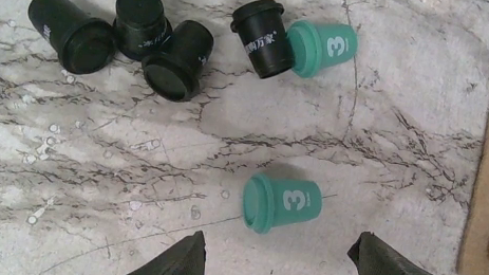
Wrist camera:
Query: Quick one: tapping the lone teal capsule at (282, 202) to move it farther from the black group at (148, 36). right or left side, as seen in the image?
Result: left
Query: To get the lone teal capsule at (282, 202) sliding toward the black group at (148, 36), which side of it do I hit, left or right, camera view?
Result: right
